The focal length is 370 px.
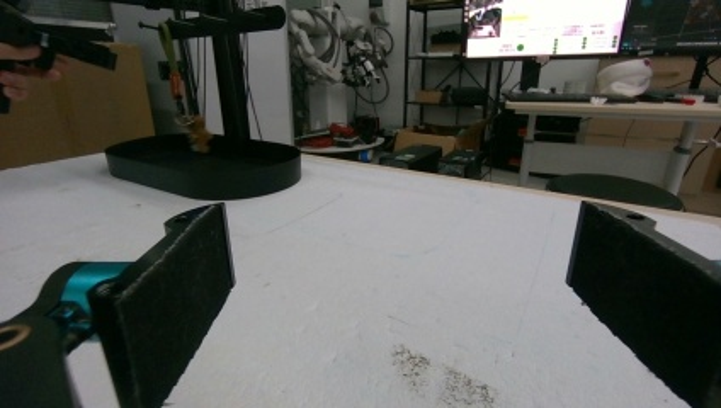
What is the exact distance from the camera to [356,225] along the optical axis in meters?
0.326

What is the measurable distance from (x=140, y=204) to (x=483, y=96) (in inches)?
111.92

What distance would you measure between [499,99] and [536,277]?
2.923 metres

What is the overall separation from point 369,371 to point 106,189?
40.4 centimetres

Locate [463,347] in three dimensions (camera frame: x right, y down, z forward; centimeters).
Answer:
(5.2, 7.2, 18.5)

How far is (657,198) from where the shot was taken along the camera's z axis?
3.094ft

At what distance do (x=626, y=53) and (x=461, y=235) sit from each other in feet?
5.452

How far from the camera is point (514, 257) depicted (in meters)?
0.269

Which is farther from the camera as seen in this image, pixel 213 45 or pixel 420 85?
pixel 420 85

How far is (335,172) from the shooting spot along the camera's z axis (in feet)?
1.574

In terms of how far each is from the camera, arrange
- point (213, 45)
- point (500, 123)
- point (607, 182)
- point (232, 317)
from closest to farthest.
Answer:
point (232, 317) → point (213, 45) → point (607, 182) → point (500, 123)

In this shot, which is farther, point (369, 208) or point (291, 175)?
point (291, 175)

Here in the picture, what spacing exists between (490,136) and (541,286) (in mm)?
2770

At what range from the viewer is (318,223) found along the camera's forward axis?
0.330 m

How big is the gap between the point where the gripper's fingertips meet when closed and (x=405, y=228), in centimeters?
20.8

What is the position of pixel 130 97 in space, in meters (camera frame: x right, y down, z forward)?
(-0.844, -0.389, 1.348)

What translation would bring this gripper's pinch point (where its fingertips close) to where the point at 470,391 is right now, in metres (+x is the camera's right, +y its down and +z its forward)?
(0.039, 0.075, 0.047)

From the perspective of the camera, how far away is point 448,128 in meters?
2.990

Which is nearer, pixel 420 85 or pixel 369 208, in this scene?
pixel 369 208

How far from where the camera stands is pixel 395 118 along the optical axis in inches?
128.26

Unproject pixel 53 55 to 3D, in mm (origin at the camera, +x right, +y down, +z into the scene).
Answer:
(-359, -174, 430)

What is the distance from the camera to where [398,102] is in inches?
125.95

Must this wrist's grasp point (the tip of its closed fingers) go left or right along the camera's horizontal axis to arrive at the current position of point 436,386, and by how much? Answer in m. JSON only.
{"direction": "right", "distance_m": 0.025}

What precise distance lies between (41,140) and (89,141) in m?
0.130

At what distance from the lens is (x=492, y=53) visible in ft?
5.386

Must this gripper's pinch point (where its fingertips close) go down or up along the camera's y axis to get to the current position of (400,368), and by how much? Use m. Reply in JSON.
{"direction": "down", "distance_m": 0.071}

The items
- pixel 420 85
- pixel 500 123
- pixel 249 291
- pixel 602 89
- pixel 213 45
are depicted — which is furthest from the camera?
pixel 420 85
